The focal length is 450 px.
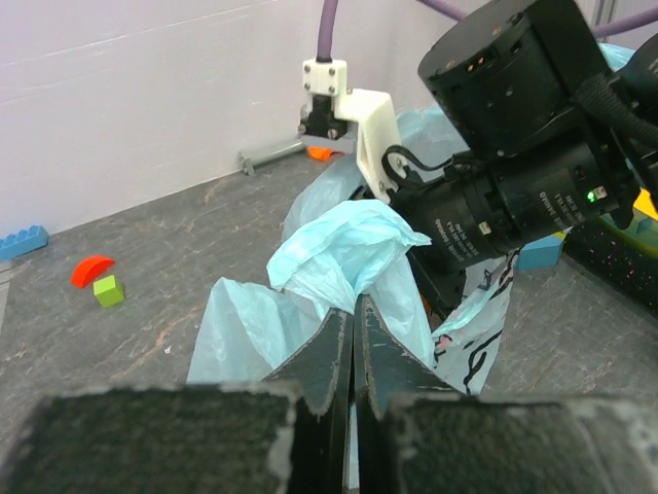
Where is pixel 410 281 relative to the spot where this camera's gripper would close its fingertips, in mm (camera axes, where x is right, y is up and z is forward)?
(19, 7, 3)

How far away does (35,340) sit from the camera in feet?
1.764

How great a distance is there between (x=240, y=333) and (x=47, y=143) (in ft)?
1.787

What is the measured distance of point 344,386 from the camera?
0.247 feet

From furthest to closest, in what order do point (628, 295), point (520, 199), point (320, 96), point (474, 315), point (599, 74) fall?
point (628, 295) > point (474, 315) > point (320, 96) > point (520, 199) > point (599, 74)

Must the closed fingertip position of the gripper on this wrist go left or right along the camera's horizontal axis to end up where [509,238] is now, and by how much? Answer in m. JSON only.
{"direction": "right", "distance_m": 0.084}

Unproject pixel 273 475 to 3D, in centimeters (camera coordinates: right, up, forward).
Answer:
(-0.4, -1.6, 3.0)

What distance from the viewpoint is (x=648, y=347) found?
395mm

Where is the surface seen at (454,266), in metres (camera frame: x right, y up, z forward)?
(0.071, -0.011, 0.246)

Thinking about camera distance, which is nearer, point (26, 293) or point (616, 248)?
point (616, 248)

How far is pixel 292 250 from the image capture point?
0.127 metres

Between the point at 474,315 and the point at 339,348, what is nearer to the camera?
the point at 339,348

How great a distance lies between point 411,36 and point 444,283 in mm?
622

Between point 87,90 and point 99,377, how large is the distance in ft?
1.238

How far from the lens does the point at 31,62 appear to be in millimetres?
573

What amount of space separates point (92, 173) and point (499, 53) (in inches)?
25.62

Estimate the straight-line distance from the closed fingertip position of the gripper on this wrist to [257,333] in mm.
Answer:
98

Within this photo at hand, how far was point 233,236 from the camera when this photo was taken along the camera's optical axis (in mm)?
626

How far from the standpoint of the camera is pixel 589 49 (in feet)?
0.570

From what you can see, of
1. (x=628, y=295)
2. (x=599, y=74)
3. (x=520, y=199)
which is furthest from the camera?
(x=628, y=295)

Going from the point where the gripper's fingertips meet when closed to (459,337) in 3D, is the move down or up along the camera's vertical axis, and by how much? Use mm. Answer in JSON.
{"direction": "down", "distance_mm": 38}

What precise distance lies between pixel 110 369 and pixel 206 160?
36.4cm

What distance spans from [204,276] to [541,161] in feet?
1.497

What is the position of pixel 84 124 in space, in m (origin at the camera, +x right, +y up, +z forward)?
(-0.334, 0.169, 0.634)

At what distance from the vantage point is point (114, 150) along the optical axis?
2.193ft

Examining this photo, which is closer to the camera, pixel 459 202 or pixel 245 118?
pixel 459 202

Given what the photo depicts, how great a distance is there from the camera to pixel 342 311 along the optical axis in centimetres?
12.5
